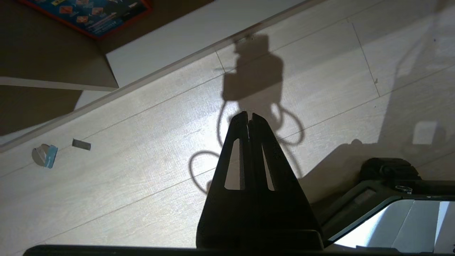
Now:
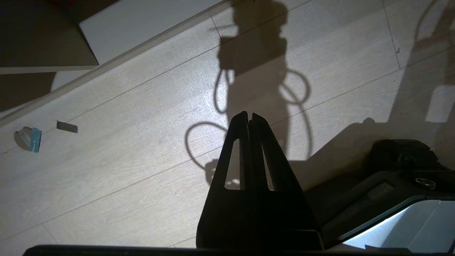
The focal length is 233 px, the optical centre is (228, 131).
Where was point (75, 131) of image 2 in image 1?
[88, 148]
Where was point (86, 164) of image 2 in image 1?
[95, 181]
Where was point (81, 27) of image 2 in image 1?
[107, 57]
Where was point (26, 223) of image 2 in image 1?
[28, 241]
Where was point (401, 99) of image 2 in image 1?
[384, 122]
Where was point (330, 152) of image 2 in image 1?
[323, 171]
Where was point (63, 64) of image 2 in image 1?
[89, 84]
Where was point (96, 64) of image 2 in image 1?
[116, 86]
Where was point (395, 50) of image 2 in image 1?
[373, 80]
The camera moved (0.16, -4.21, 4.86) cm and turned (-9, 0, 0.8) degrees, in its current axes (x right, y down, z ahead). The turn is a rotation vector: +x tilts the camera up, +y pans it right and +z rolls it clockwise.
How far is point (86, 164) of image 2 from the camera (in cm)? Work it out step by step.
Same point in image 1: (95, 181)
Lens distortion: small
With the camera's turn undone = (95, 181) rotated by (9, 0, -0.8) degrees = (98, 145)
Disparity in y = 145 - 164 = -19 px
Pixels from centre = 145 - 131 = 14 px
Depth = (focal length × move down - pixels from centre × move ahead) / disparity = (233 × (-4.21) - 14 × 4.86) / (-19) = (-980.93 - 68.04) / (-19) = -1048.97 / (-19) = 55.2 cm
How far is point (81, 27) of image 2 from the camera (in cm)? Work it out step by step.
Same point in image 1: (107, 57)
Lens distortion: small
With the camera's turn undone = (107, 57) rotated by (9, 0, -0.8) degrees = (98, 16)
Disparity in x = 98 - 81 = 17 px
Pixels from centre = 98 - 228 = -130 px
Depth = (focal length × move right - pixels from centre × move ahead) / disparity = (233 × 0.16 - (-130) × 4.86) / 17 = (37.28 - (-631.8)) / 17 = 669.08 / 17 = 39.4 cm
